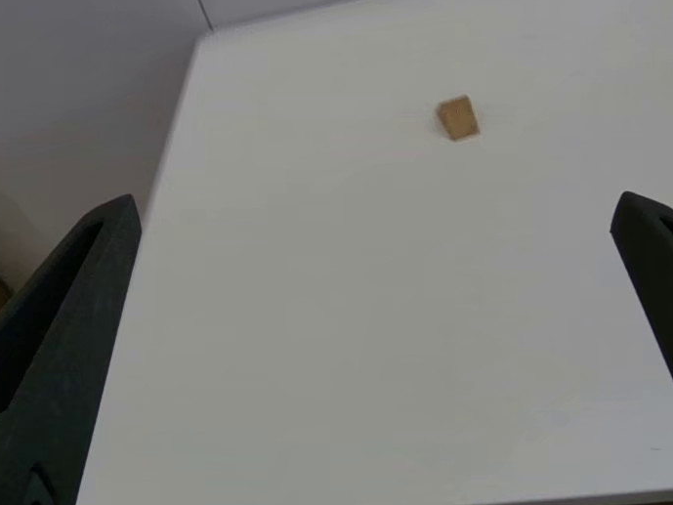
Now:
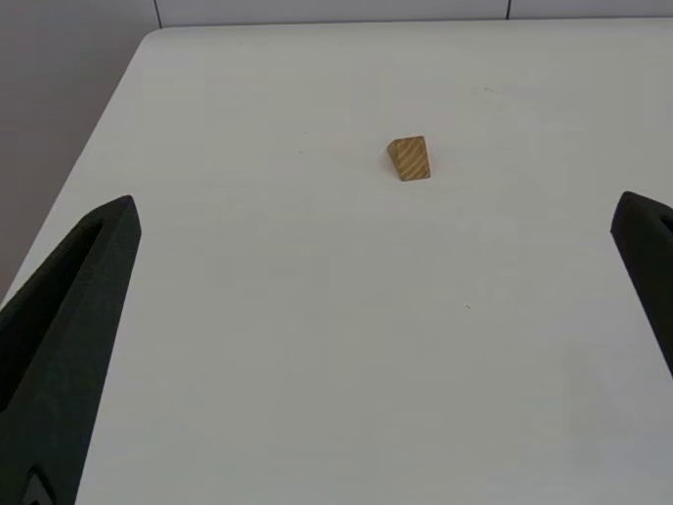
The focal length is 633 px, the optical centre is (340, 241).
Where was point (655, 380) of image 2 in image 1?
out of view
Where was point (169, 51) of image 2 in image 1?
[222, 53]
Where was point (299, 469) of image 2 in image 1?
[388, 413]
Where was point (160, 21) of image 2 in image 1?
[209, 22]
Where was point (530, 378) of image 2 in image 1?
[589, 309]
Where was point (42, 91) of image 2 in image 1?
[117, 107]
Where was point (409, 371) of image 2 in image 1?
[476, 317]
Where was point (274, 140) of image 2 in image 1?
[329, 121]
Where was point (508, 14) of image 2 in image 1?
out of view
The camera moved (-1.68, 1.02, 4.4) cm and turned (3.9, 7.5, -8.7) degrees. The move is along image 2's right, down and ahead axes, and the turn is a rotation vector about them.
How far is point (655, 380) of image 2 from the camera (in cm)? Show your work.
Same point in image 1: out of view, so can't triangulate
Estimated depth ≈ 36.8 cm
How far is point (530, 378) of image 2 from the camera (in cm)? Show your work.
Same point in image 1: (589, 309)
Lens distortion: small
Corrected for the turn = (589, 309) rotated by (-3.9, -7.5, 8.7) degrees = (484, 379)
Disparity in x = 484 - 530 = -46 px
Pixels from centre = 484 - 340 = 144 px
Depth = (focal length × move right - pixels from centre × move ahead) / disparity = (633 × (-1.68) - 144 × 4.4) / (-46) = (-1063.44 - 633.6) / (-46) = -1697.04 / (-46) = 36.9 cm
